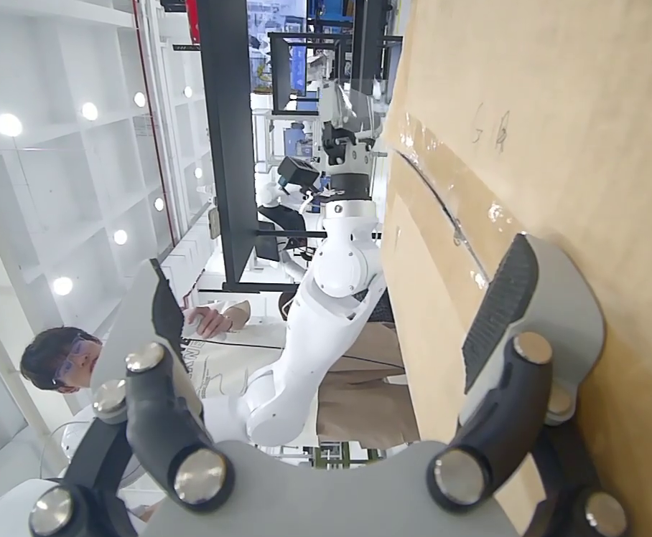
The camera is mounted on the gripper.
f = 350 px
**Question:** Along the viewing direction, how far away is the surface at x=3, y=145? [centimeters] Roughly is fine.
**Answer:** 372 centimeters.

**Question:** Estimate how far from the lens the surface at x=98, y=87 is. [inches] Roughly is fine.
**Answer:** 191 inches.

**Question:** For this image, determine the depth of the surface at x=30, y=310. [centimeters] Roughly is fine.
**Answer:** 384 centimeters.

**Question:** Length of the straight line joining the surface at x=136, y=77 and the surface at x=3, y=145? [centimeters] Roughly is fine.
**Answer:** 246 centimeters.

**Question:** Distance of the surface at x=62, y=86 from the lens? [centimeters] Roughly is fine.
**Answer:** 434 centimeters.

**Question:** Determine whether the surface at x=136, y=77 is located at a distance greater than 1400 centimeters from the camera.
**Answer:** No.

